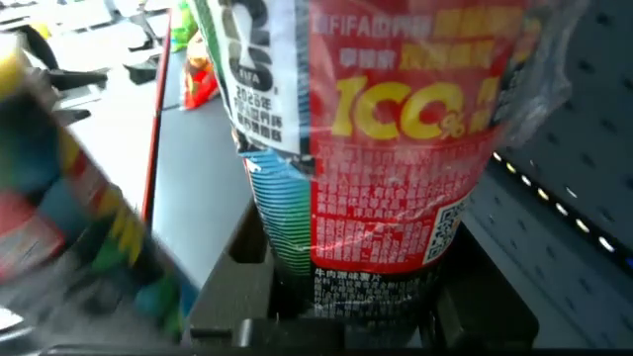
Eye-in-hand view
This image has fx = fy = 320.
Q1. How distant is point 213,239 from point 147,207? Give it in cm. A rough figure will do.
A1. Approx. 10 cm

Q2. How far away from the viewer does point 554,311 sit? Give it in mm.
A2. Approx. 227 mm

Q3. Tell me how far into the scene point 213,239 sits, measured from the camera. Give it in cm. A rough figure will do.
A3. Approx. 30 cm

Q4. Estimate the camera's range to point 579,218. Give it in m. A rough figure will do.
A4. Approx. 0.21 m

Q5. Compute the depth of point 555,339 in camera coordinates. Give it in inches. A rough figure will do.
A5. Approx. 9 in

